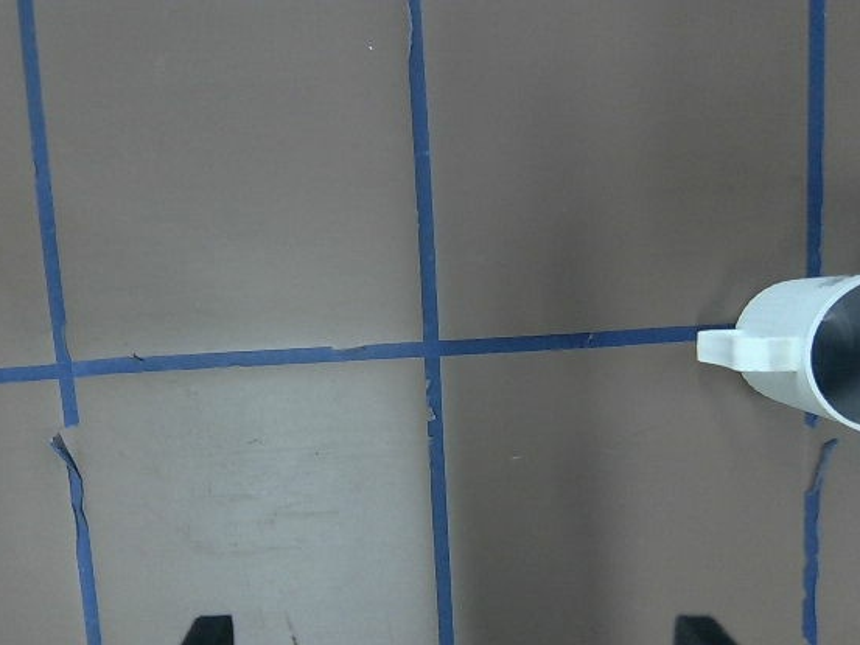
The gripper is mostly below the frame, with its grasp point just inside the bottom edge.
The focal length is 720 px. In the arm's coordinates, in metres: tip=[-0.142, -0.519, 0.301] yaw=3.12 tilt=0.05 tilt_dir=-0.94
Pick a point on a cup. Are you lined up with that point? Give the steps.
Cup: pixel (809, 341)
Spot straight below the gripper: (429, 427)
Error right in the image ≈ 0.188 m
Error up in the image ≈ 0.055 m
Image right, in the arm's axes = (cos(yaw), sin(yaw)) = (cos(3.12), sin(3.12)) = (-1.000, 0.022)
Image up, in the arm's axes = (-sin(yaw), cos(yaw)) = (-0.022, -1.000)
Move = error right * image right + error up * image up = 0.188 * (-1.000, 0.022) + 0.055 * (-0.022, -1.000) = (-0.189, -0.051) m
Target = tip + move = (-0.142, -0.519) + (-0.189, -0.051) = (-0.331, -0.570) m
Length of the move = sqrt((-0.189)^2 + (-0.051)^2) = 0.196 m
Lined up (within 0.02 m)? 0.196 >= 0.02, so no
